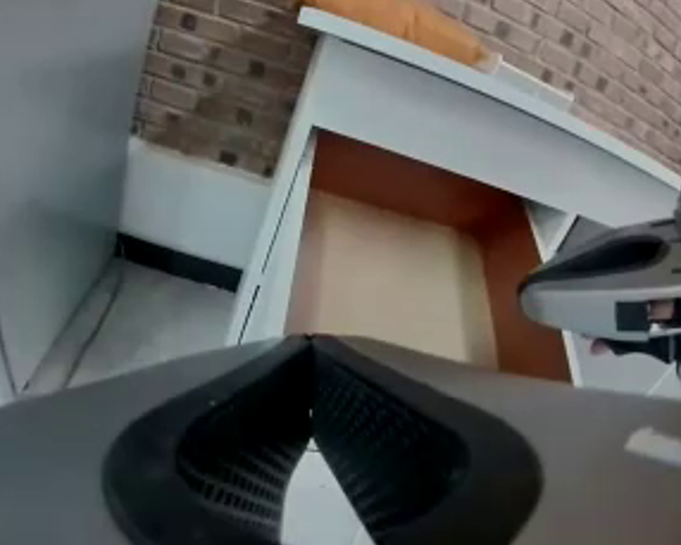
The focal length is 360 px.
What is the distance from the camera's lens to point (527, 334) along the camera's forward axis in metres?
0.399

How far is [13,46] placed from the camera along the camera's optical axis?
0.241 meters

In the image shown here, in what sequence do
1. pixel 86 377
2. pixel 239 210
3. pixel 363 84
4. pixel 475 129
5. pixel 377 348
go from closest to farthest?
pixel 377 348 → pixel 363 84 → pixel 475 129 → pixel 86 377 → pixel 239 210

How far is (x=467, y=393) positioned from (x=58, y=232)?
0.698 m

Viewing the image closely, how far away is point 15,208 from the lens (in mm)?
375

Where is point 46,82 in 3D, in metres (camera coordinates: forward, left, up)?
(0.332, 0.386, 0.223)

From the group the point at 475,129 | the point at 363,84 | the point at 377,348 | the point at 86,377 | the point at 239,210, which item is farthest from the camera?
the point at 239,210

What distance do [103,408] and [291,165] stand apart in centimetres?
28.9

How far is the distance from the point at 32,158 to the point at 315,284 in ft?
1.375

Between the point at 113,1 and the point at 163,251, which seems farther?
the point at 163,251

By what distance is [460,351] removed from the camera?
427 mm

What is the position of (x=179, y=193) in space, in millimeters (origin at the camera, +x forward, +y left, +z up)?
(854, 414, 187)

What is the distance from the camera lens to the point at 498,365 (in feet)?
1.427

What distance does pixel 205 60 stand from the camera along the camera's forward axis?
0.691 metres

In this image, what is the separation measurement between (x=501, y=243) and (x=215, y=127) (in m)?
0.696

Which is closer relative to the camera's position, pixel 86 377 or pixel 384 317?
pixel 384 317

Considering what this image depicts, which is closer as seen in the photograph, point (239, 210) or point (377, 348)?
point (377, 348)

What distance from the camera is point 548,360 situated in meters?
0.360

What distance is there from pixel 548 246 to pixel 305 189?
0.297 meters

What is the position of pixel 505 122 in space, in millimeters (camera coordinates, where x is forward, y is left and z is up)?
(302, -159, 133)

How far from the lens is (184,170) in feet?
2.690

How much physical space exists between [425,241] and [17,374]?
711 mm

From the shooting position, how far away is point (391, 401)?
0.079 metres
